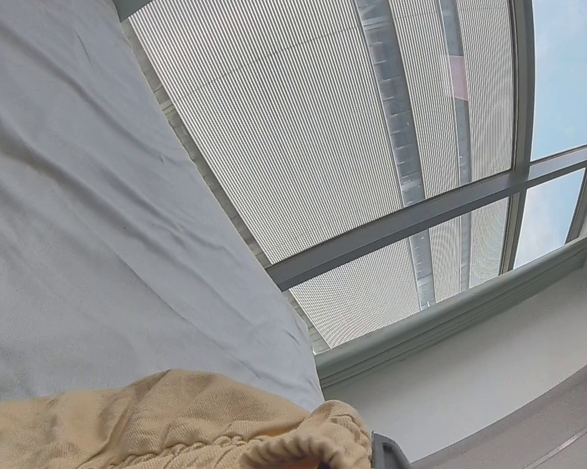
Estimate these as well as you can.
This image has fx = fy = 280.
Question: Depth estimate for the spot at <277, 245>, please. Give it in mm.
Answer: I'd estimate 1520 millimeters.

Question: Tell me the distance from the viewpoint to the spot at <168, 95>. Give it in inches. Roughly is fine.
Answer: The depth is 41 inches.

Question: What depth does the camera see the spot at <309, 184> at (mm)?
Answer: It's roughly 1369 millimeters from the lens.

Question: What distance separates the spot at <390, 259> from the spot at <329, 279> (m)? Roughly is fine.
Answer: I'd say 0.38 meters.

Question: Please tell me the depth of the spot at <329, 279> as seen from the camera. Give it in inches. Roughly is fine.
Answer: Around 61 inches.

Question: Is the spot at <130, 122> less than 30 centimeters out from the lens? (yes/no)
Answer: no

